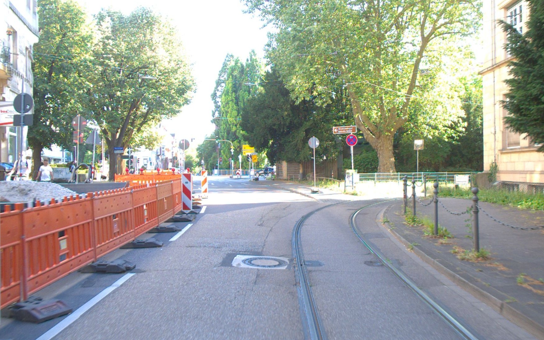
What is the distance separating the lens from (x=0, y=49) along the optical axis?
2184 centimetres

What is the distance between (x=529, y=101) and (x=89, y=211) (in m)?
8.03

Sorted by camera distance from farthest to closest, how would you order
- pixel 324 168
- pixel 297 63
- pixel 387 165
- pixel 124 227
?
1. pixel 324 168
2. pixel 387 165
3. pixel 297 63
4. pixel 124 227

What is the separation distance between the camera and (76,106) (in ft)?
121

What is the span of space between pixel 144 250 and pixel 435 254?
5.23m

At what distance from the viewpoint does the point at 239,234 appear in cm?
1165

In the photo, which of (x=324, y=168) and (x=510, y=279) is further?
(x=324, y=168)

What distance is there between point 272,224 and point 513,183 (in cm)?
1375

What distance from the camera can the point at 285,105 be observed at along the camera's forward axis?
1727 inches

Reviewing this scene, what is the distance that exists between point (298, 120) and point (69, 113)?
18.9 meters

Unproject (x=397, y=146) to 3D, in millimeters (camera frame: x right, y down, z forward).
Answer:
(10955, -1939, 43716)

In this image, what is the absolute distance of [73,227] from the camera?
678cm

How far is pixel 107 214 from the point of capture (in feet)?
26.9

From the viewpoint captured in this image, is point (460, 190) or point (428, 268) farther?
point (460, 190)

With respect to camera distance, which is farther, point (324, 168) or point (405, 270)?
point (324, 168)

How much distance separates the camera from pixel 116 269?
739 centimetres

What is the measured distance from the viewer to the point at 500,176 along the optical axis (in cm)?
2430

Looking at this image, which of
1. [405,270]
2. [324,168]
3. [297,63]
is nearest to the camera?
[405,270]

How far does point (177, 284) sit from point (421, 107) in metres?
33.2

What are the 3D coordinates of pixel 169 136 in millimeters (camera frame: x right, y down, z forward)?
(-13493, -4167, 66418)

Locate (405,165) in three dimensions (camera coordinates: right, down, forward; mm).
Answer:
(12004, -392, 45052)

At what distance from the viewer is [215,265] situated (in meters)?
7.98

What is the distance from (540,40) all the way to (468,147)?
112 feet
